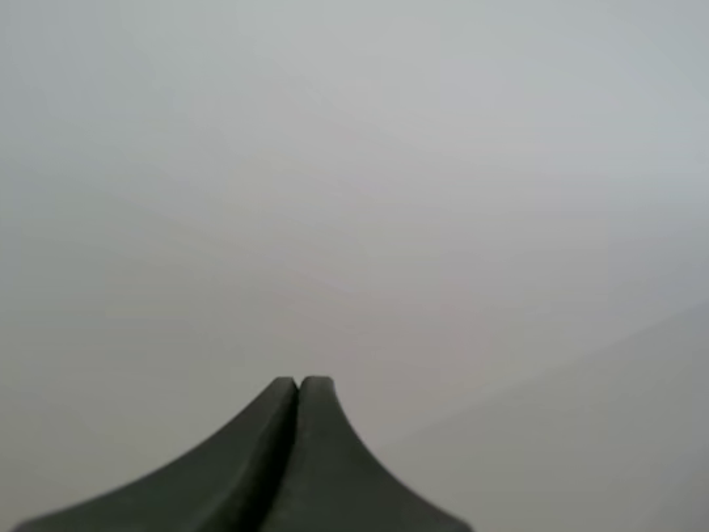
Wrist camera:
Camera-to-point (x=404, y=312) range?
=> ~16.4 in
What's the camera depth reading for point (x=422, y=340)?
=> ~16.6 in
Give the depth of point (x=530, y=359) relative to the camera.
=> ~16.6 in
